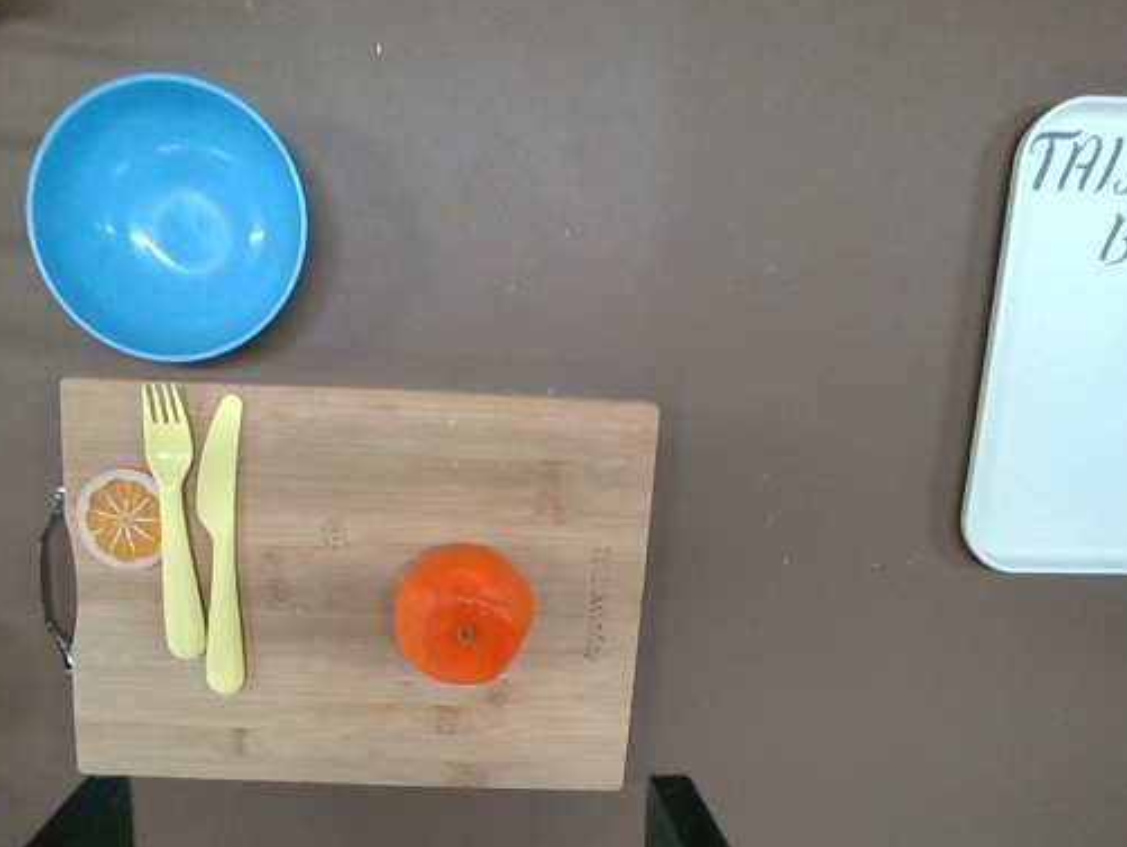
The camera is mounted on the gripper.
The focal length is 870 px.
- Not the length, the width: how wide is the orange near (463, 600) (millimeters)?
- 72 millimeters
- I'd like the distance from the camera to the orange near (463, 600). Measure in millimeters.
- 443 millimeters
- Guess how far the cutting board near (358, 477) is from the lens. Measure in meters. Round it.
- 0.49 meters
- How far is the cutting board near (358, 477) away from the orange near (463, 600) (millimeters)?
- 95 millimeters
